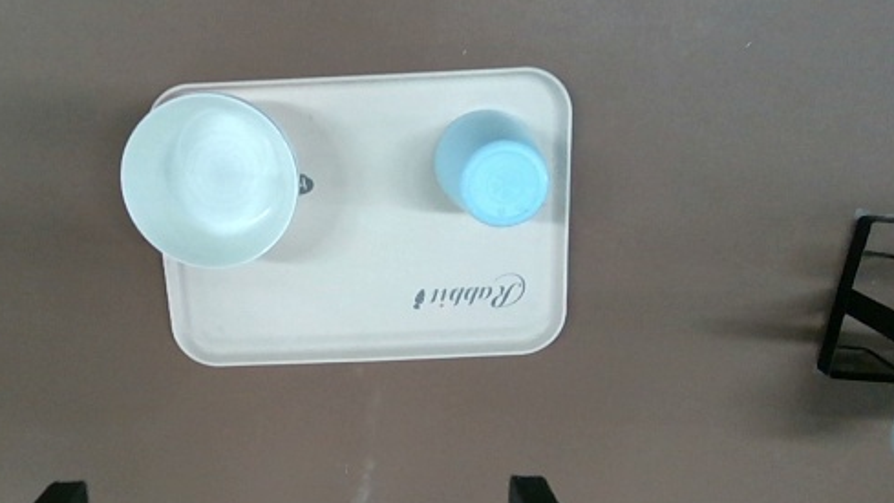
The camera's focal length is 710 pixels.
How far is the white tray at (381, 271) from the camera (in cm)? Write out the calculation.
True size ~ 22.2 cm
Edges: (363, 76), (375, 360)
Size in the image = sqrt((375 - 363)**2 + (360 - 76)**2) = 284 px
Depth = focal length * true size / size in the image = 710 * 22.2 / 284 = 55.5 cm
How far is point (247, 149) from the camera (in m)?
0.514
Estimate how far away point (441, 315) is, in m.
0.559
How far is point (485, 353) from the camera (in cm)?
56.6
